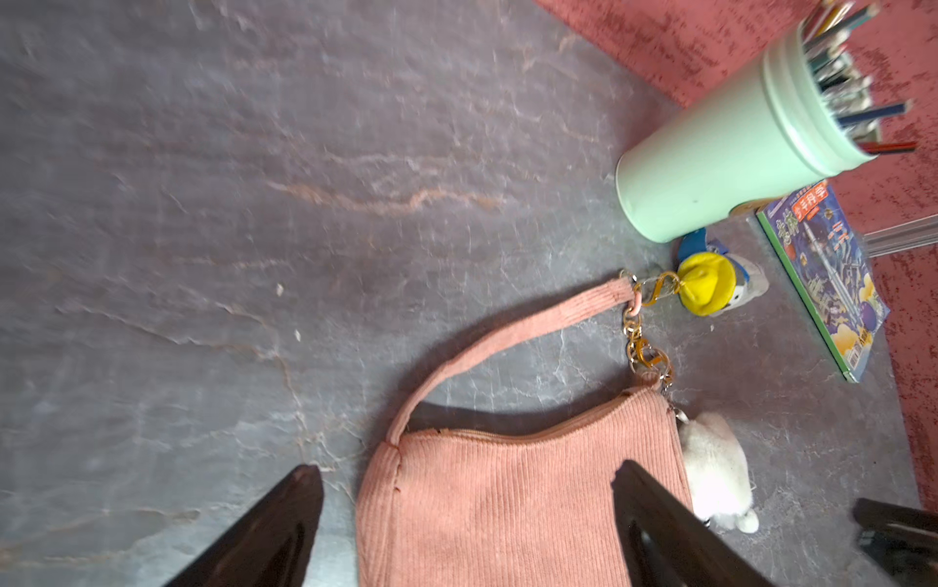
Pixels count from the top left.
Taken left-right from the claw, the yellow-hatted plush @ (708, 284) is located 24 centimetres to the right.
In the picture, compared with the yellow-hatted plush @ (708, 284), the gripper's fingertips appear lower.
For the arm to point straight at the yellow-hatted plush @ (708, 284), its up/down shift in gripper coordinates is 5 centimetres down.
